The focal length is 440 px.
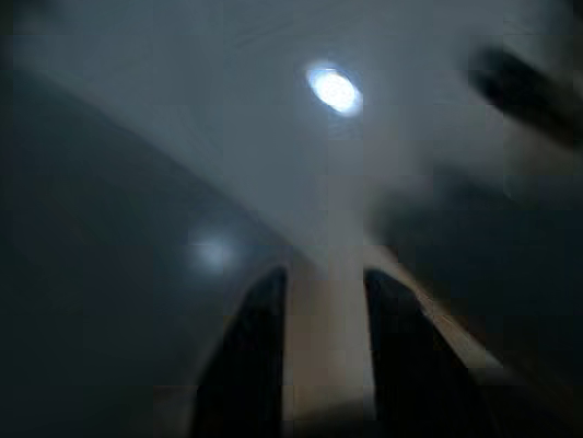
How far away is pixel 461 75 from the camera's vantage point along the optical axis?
2.051ft

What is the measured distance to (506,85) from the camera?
62.1 centimetres

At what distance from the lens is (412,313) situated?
88 mm

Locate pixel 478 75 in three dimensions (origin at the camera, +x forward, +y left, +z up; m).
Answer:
(0.623, -0.266, 0.204)

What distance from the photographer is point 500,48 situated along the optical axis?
0.618 meters

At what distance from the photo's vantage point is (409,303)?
9.1 centimetres

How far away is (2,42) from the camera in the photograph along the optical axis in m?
0.909

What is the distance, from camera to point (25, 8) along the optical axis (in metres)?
0.903

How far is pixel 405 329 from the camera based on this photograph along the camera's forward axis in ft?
0.277

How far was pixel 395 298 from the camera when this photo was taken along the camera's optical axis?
0.306ft
